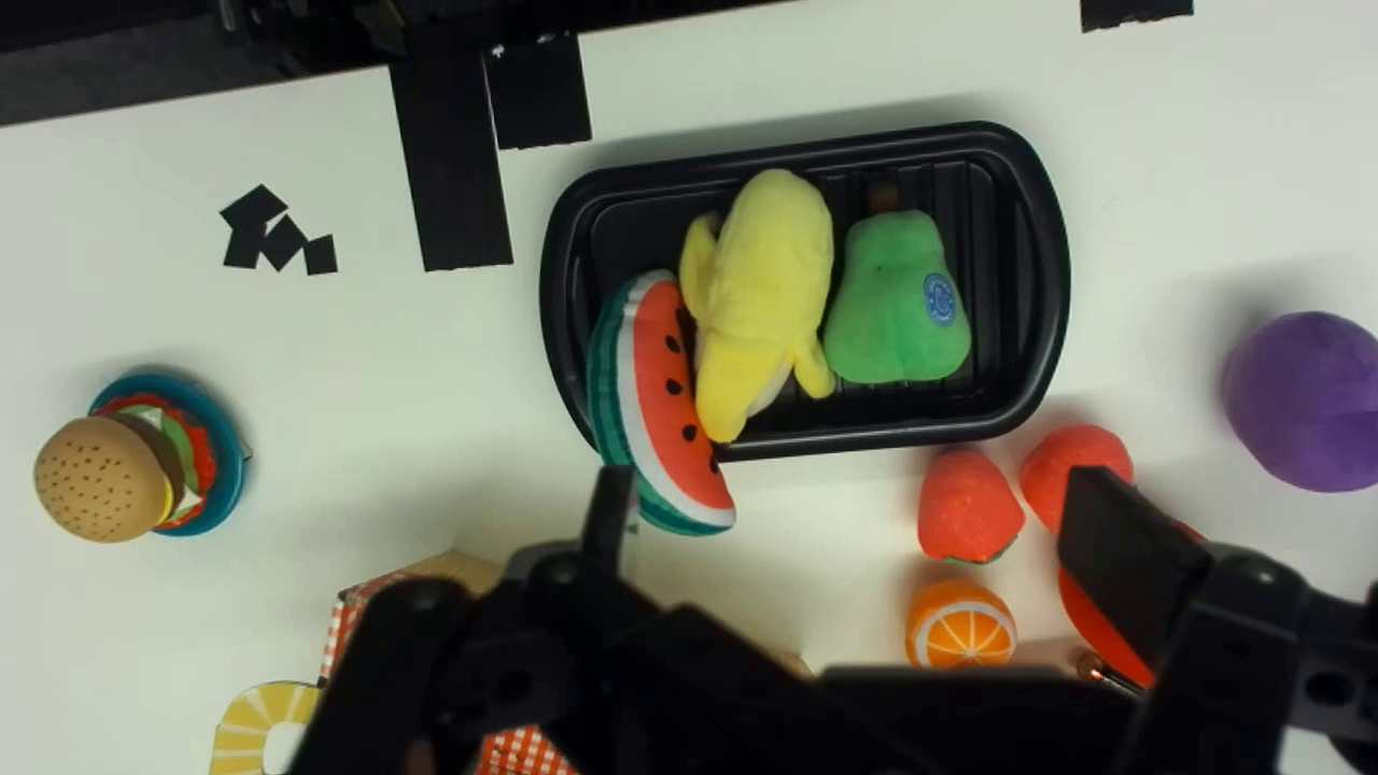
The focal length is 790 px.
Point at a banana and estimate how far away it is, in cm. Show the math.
Pixel: (771, 281)
Endpoints: (749, 180), (769, 401)
Span in pixels = √((769 − 749)² + (401 − 180)²) = 222 px
Actual span ≈ 10.5 cm
Distance from the camera = focal length × actual span ÷ span in pixels = 790 × 10.5 ÷ 222 = 37.4 cm
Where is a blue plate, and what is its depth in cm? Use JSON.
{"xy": [230, 462], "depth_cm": 45.8}
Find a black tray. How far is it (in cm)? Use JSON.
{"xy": [995, 253], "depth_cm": 39.6}
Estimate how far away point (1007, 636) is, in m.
0.405
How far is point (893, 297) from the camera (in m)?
0.351
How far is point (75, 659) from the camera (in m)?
0.511
